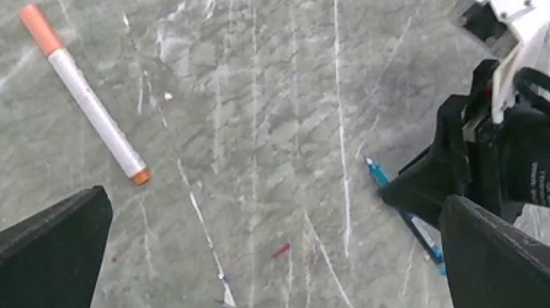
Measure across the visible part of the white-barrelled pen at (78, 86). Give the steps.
True size ≈ 12.4 cm
Edges: (24, 7), (144, 182)
Size in the image = sqrt((144 - 24)^2 + (182 - 7)^2) = 212 px
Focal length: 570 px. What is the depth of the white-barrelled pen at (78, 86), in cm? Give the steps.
Depth = focal length * true size / size in the image = 570 * 12.4 / 212 = 33.3 cm
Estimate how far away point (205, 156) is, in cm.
38.0
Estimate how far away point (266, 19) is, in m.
0.429
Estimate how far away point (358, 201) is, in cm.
44.0
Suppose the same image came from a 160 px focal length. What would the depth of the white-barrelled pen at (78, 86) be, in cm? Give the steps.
Depth = focal length * true size / size in the image = 160 * 12.4 / 212 = 9.4 cm
